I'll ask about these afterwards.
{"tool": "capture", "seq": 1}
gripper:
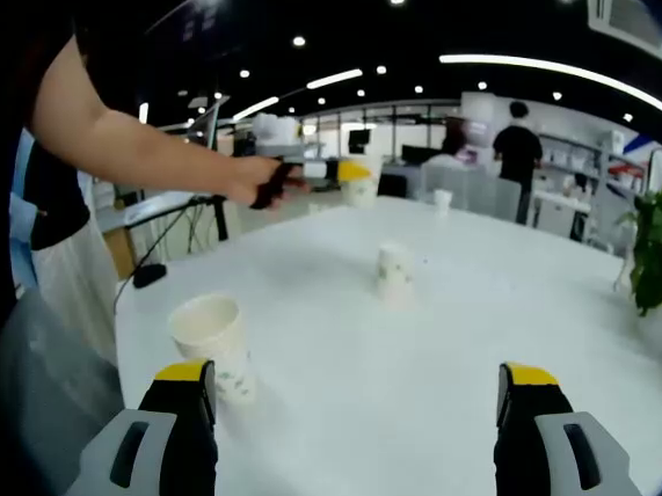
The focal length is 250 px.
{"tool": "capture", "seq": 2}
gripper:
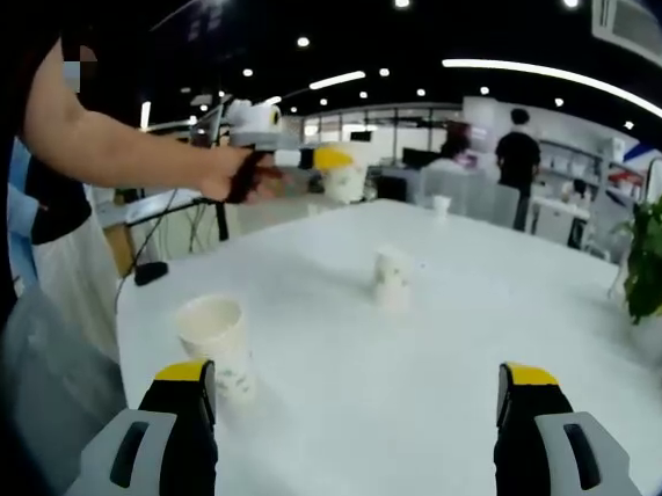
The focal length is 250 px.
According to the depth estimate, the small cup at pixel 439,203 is 88.2 cm from the camera.
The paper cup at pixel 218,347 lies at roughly 18.0 cm from the camera.
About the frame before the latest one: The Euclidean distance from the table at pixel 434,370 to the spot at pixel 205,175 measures 40.0 cm.
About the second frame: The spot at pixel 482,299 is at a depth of 38.7 cm.
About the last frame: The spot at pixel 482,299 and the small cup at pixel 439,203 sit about 58.3 cm from each other.
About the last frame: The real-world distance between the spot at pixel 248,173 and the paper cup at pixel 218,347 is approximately 23.6 cm.
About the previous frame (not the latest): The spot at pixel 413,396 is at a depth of 21.3 cm.
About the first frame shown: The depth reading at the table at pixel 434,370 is 24.3 cm.
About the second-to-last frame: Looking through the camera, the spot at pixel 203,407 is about 7.0 cm away.
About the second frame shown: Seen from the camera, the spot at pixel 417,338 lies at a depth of 31.3 cm.
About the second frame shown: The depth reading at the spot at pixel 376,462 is 15.4 cm.
